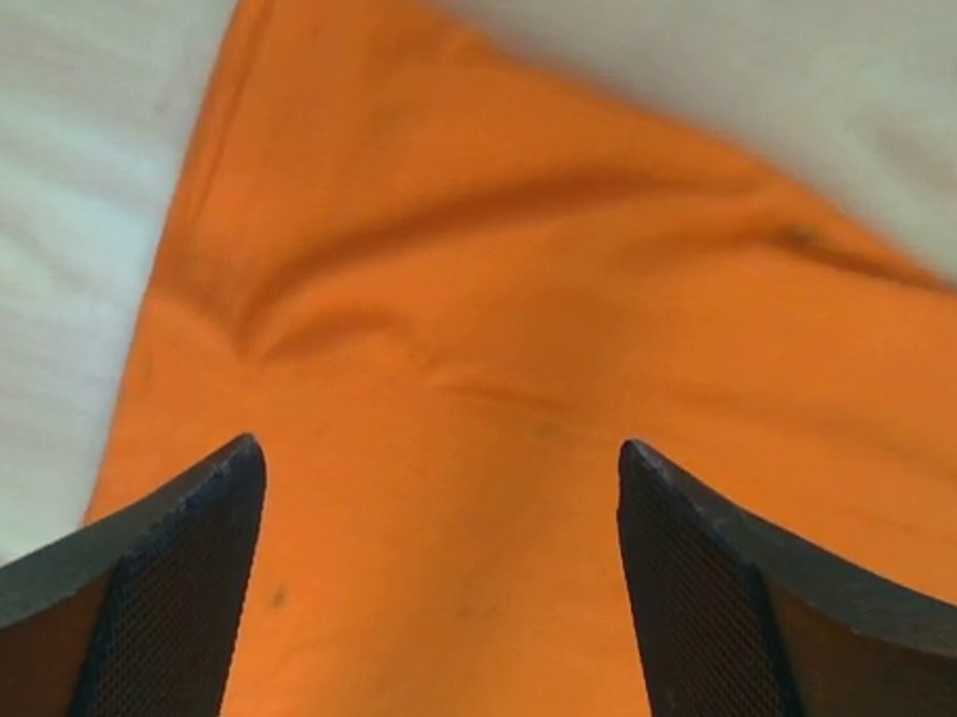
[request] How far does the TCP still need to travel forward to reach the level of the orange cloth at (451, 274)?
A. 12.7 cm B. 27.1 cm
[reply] A
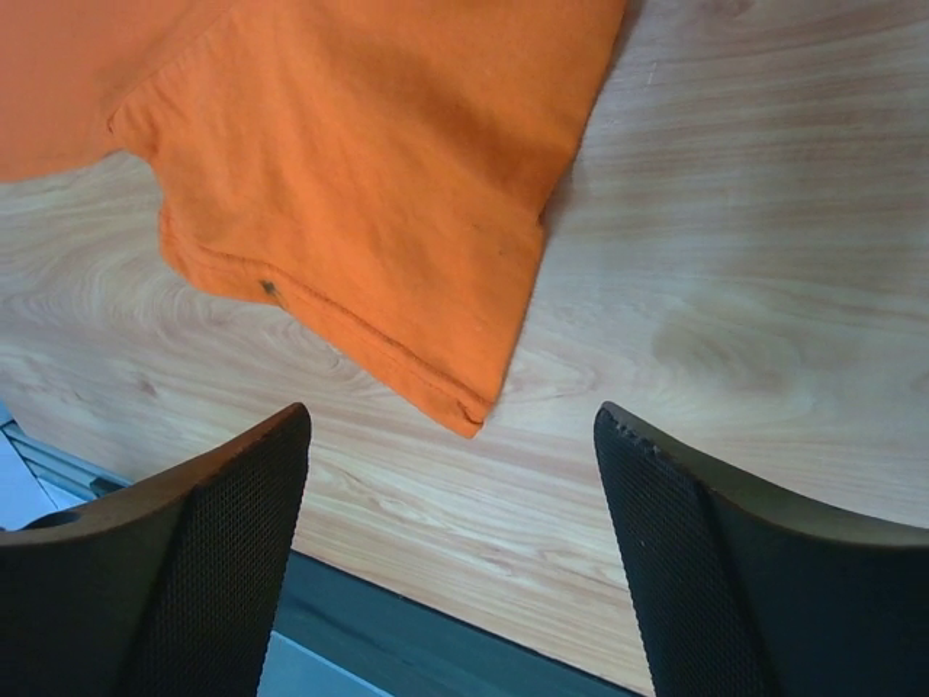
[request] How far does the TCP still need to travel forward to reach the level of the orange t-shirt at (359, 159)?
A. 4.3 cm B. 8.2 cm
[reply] B
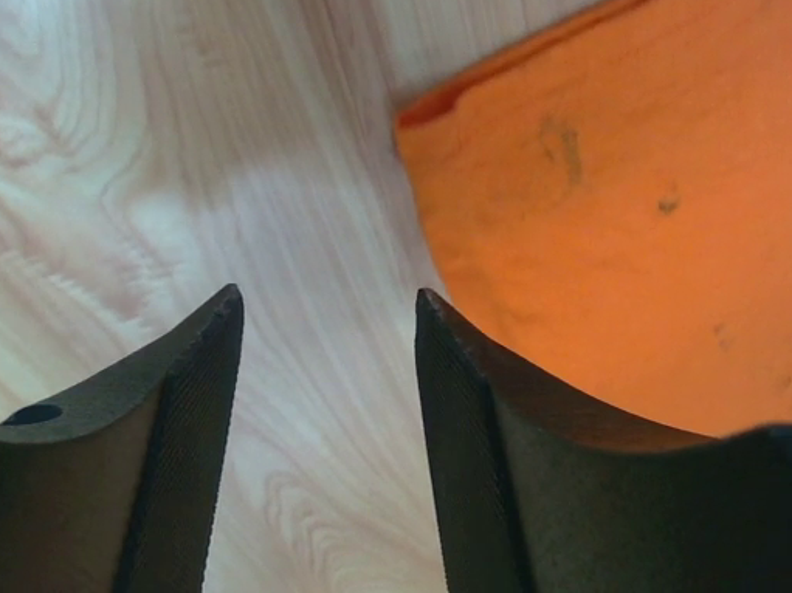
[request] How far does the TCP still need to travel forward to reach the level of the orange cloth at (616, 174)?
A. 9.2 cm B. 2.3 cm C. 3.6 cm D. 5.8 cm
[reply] D
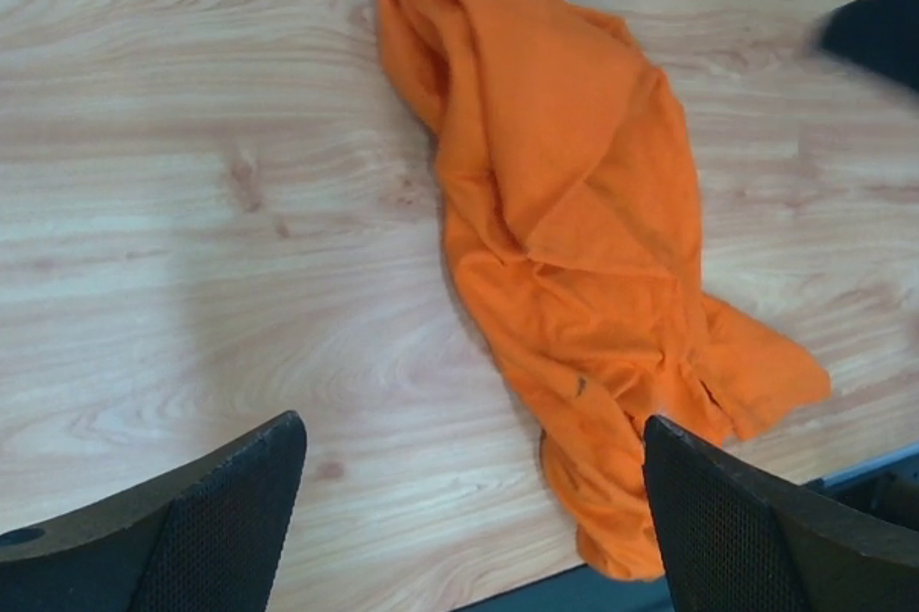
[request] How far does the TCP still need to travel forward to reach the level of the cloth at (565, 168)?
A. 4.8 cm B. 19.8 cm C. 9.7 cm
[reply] B
